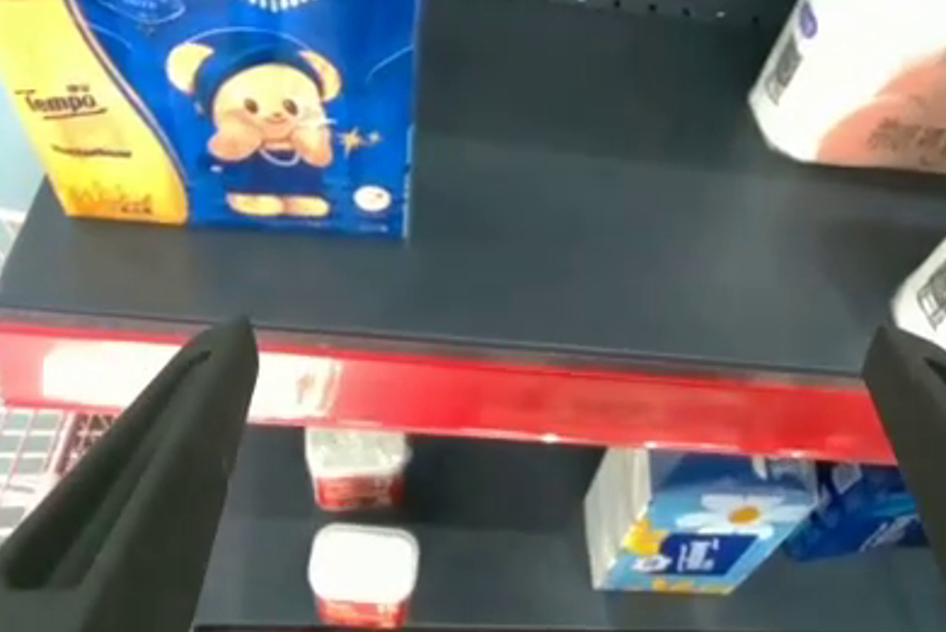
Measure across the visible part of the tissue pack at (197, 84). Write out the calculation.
Actual size: about 15.8 cm
Edges: (8, 84), (412, 84)
Apparent size = 412 - 8 = 404 px
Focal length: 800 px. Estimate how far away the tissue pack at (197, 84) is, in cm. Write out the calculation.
Distance from the camera = focal length * actual size / apparent size = 800 * 15.8 / 404 = 31.3 cm
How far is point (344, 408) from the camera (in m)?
0.371
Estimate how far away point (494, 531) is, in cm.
76.3
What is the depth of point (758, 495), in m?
0.604
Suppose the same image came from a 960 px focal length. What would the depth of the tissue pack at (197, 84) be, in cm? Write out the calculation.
Distance from the camera = focal length * actual size / apparent size = 960 * 15.8 / 404 = 37.5 cm
